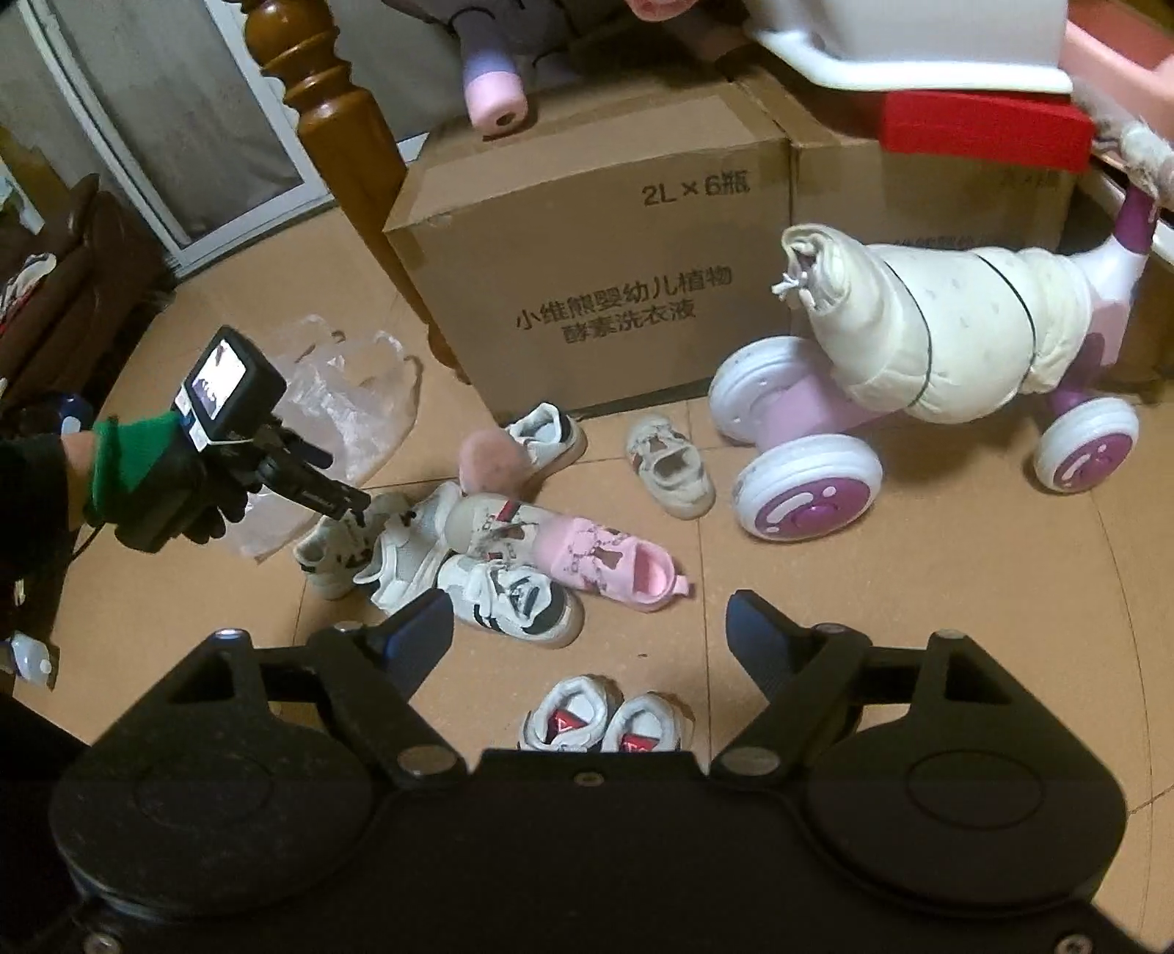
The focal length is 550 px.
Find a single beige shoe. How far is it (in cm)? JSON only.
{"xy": [671, 466], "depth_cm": 53.3}
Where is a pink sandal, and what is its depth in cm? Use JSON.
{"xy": [610, 561], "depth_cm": 46.6}
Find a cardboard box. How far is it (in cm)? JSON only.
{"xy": [587, 292], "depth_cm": 49.6}
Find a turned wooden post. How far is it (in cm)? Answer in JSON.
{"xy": [332, 125], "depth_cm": 39.9}
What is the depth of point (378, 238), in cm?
51.6
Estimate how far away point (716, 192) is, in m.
0.405
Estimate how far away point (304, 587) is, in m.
0.620
